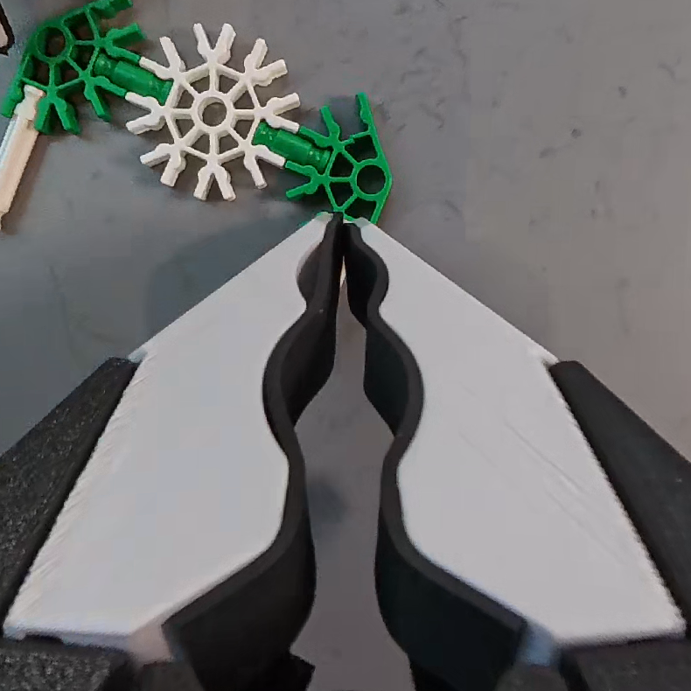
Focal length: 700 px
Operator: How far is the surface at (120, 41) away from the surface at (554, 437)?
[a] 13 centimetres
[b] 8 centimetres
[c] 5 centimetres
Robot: [a] 13 centimetres
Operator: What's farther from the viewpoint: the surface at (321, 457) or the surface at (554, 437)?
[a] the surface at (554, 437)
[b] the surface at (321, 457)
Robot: [b] the surface at (321, 457)
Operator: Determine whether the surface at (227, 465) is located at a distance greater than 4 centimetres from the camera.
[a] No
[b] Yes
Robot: [b] Yes
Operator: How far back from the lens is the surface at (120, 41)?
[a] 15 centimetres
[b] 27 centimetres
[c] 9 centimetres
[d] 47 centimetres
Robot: [a] 15 centimetres
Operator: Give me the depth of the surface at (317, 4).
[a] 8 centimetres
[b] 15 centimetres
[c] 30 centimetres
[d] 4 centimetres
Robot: [b] 15 centimetres
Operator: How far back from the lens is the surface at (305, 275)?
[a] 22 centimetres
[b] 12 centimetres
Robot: [b] 12 centimetres
